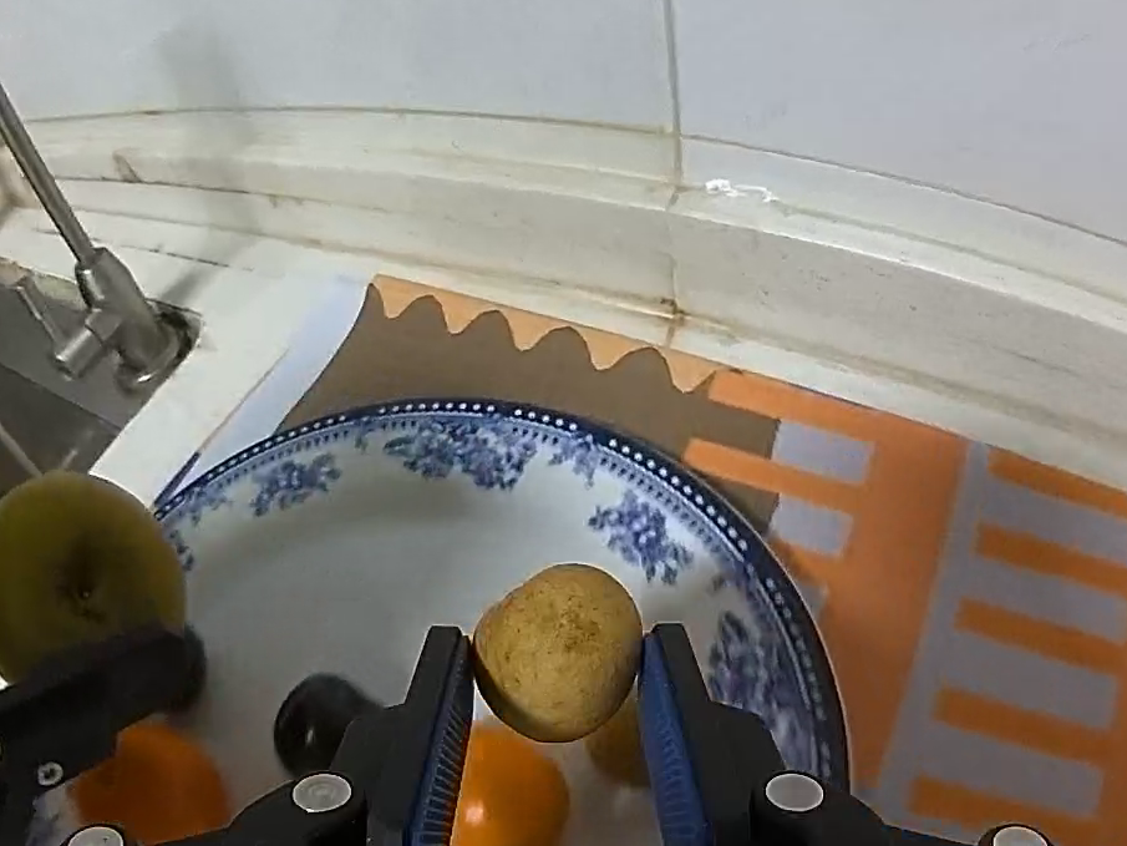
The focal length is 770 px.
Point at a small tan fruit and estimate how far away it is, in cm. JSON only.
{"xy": [559, 643], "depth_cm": 11.1}
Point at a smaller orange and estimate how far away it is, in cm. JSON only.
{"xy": [512, 812], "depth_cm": 14.0}
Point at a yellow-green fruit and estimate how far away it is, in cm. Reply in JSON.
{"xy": [69, 560], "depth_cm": 12.8}
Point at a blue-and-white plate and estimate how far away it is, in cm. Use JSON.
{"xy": [372, 526], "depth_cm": 21.4}
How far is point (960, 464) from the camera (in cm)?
19.9
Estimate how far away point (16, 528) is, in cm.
12.2
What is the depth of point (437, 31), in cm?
22.8
